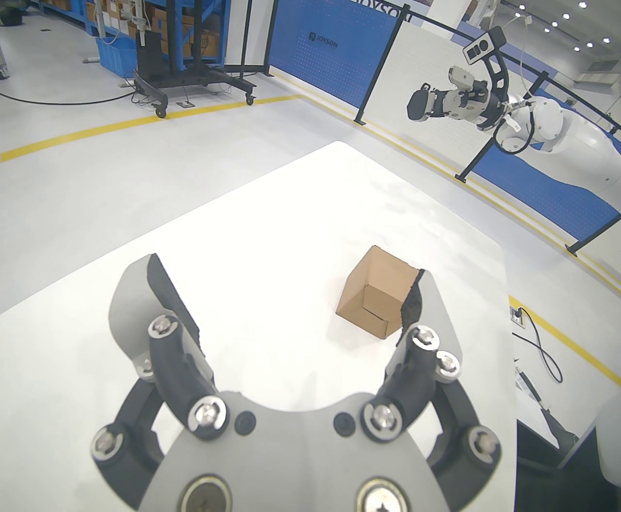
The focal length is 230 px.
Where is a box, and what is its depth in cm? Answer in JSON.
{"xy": [376, 290], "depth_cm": 28.0}
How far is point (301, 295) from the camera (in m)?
0.338
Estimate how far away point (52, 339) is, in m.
0.207
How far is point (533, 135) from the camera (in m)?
0.382
